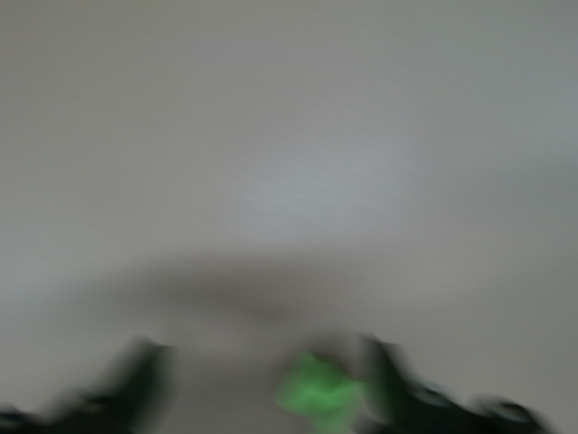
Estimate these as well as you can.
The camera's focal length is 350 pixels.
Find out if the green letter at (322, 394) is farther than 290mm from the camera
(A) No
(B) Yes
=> (A)
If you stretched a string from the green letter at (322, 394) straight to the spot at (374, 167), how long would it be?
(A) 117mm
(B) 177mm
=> (A)
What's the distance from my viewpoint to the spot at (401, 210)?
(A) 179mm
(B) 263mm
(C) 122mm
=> (A)
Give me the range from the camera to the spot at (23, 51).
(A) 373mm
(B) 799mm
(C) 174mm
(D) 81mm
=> (C)
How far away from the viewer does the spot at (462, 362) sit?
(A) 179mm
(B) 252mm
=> (A)
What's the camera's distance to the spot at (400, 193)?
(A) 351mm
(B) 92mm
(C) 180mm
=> (C)
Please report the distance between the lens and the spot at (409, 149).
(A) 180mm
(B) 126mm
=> (A)
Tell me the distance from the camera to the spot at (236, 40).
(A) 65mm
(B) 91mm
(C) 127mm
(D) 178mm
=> (D)
